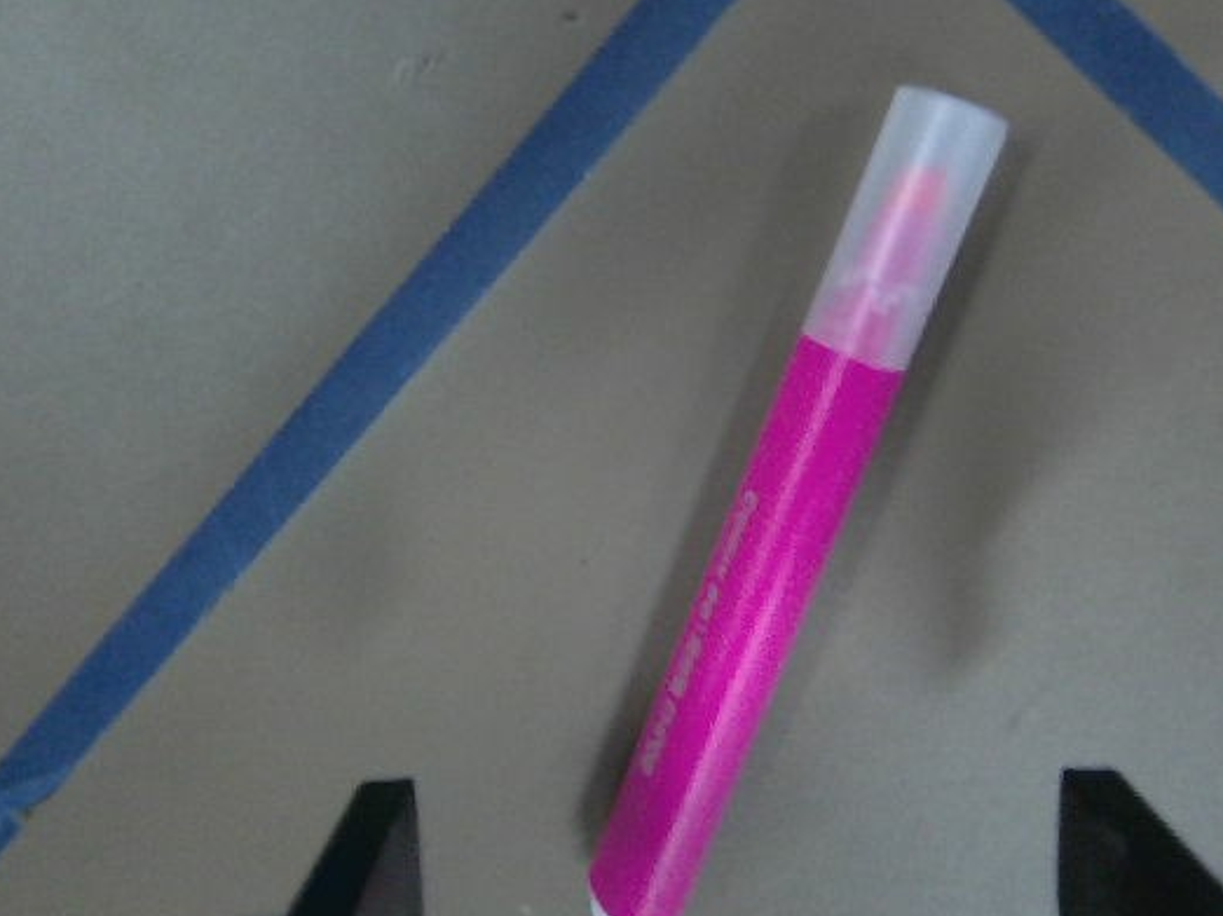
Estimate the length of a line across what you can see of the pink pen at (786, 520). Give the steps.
Actual span: about 1.5 cm
Endpoints: (736, 499), (835, 541)
Apparent span = sqrt((835 - 736)^2 + (541 - 499)^2) = 108 px
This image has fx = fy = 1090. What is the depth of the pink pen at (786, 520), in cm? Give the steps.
Distance = focal length * actual span / apparent span = 1090 * 1.5 / 108 = 15.1 cm
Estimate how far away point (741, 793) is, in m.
0.173
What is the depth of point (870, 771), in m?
0.170
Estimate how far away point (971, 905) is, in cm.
17.3
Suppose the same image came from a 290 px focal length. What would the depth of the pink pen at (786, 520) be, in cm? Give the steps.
Distance = focal length * actual span / apparent span = 290 * 1.5 / 108 = 4.0 cm
